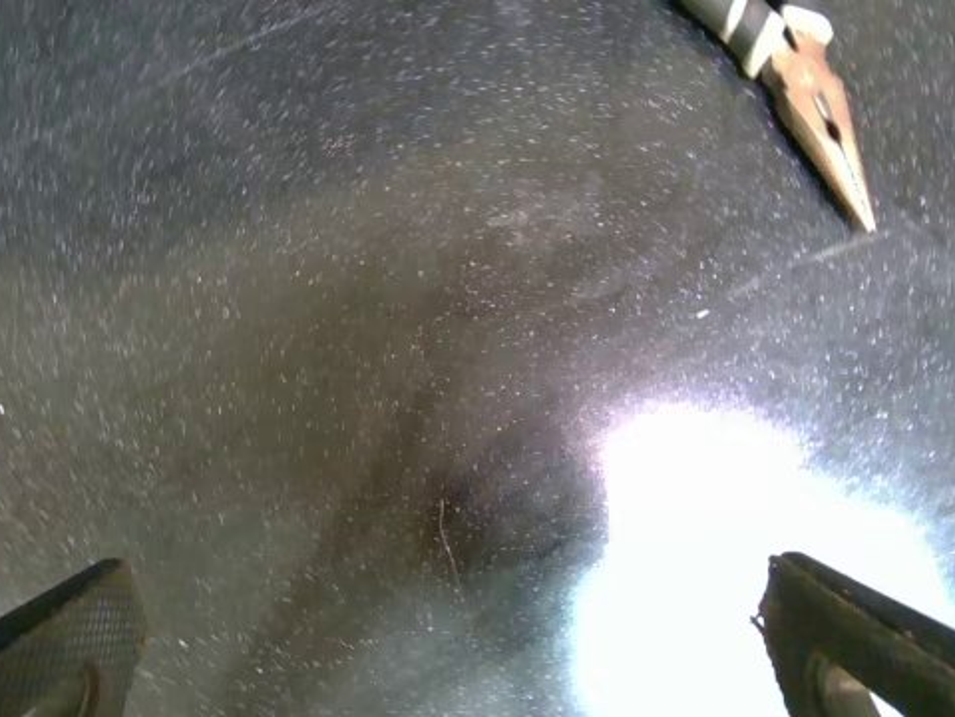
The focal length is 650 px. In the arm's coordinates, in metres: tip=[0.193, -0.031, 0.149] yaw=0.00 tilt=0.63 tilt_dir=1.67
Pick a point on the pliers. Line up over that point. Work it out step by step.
Pliers: at (808, 90)
Spot straight below the gripper: (488, 520)
Error right in the image ≈ 0.112 m
Error up in the image ≈ 0.152 m
Image right, in the arm's axes = (cos(yaw), sin(yaw)) = (cos(0.00), sin(0.00)) = (1.000, 0.000)
Image up, in the arm's axes = (-sin(yaw), cos(yaw)) = (0.000, 1.000)
Move = error right × image right + error up × image up = 0.112 × (1.000, 0.000) + 0.152 × (0.000, 1.000) = (0.112, 0.152) m
Target = tip + move = (0.193, -0.031) + (0.112, 0.152) = (0.305, 0.121) m
Length of the move = √(0.112² + 0.152²) = 0.189 m
Lined up to begin with (within 0.02 m)? 0.189 ≥ 0.02, so no
